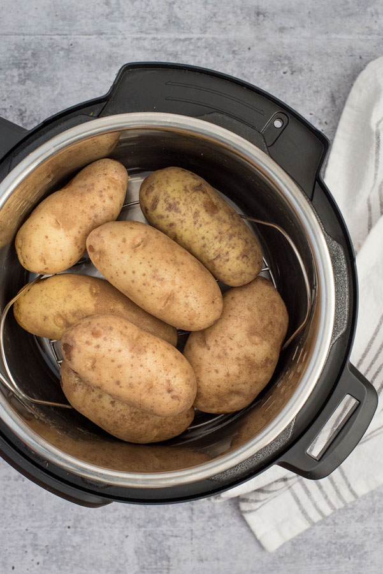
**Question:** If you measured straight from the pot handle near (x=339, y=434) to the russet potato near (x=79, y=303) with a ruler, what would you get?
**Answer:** 20.1 centimeters

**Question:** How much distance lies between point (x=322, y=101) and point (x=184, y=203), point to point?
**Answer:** 20.2 centimeters

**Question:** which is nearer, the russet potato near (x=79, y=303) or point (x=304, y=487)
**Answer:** the russet potato near (x=79, y=303)

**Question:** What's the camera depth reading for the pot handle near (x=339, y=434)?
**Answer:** 47.1 centimeters

